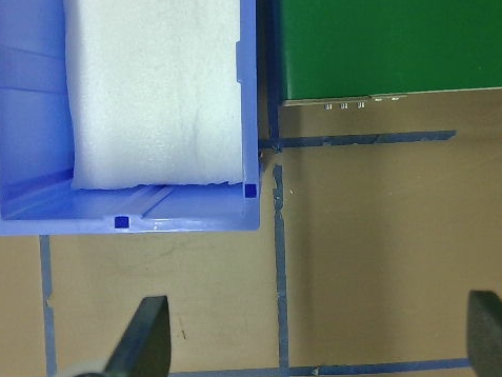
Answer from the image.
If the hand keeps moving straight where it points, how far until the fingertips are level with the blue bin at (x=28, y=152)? Along where the gripper points, the separation between its tips and the blue bin at (x=28, y=152) is 9.5 in.
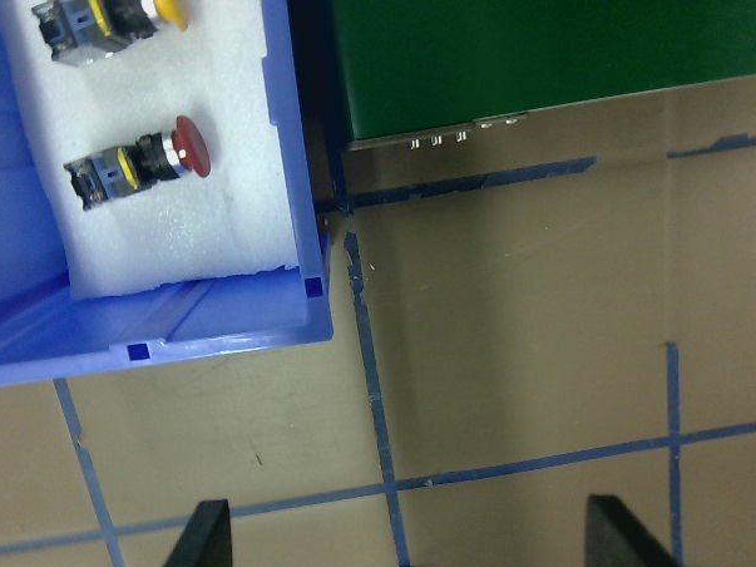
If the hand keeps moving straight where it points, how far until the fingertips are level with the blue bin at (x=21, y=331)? Along where the gripper points, the separation between its tips and the blue bin at (x=21, y=331) is 7.3 in.
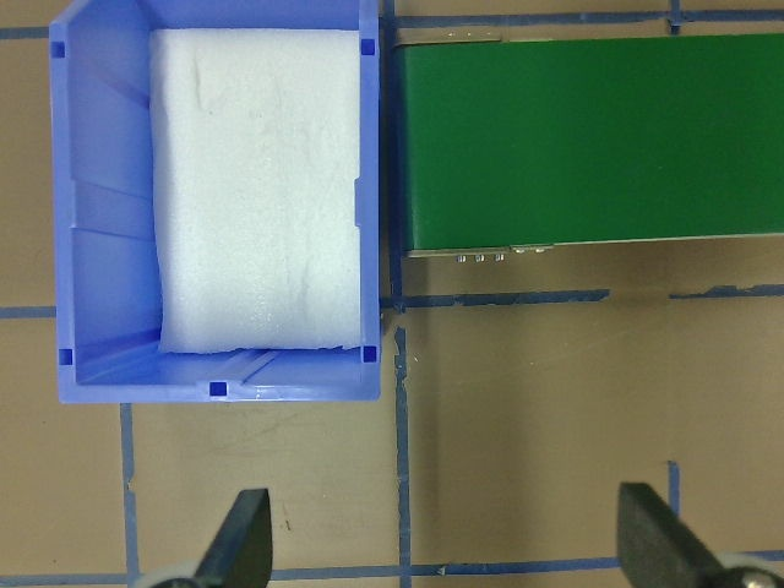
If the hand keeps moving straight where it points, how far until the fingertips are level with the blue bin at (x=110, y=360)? Along where the gripper points, the separation between its tips and the blue bin at (x=110, y=360) is 9.1 in.
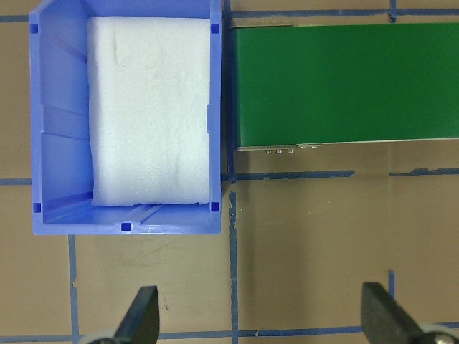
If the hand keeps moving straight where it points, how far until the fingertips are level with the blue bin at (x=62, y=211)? Along where the gripper points, the separation between its tips and the blue bin at (x=62, y=211) is 9.1 in.
